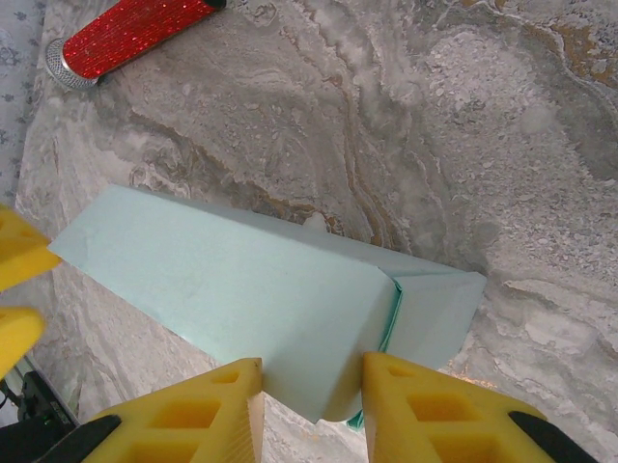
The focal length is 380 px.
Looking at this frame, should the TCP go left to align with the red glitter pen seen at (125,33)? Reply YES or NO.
YES.
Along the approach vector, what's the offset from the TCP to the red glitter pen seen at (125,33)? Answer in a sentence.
Along the gripper's pointing direction, the red glitter pen seen at (125,33) lies ahead of the fingertips by 11.4 inches.
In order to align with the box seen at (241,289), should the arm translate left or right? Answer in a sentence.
To reach the box seen at (241,289), the hand has to go left.
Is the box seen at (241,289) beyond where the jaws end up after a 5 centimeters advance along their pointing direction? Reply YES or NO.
NO.
